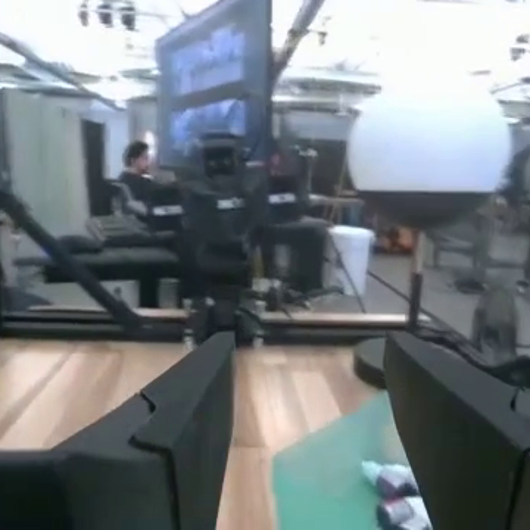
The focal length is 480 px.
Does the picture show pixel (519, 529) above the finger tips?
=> No
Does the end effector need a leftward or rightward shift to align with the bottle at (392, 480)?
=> Right
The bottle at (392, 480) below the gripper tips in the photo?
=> Yes
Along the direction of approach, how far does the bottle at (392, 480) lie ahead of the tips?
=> Roughly 0.217 meters
